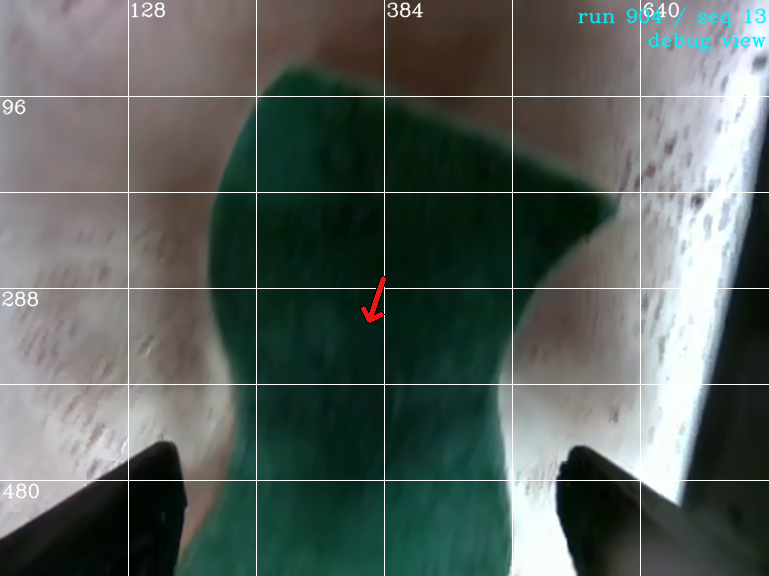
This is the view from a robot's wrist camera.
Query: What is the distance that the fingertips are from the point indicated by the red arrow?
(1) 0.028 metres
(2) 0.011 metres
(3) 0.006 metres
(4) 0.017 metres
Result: (1) 0.028 metres
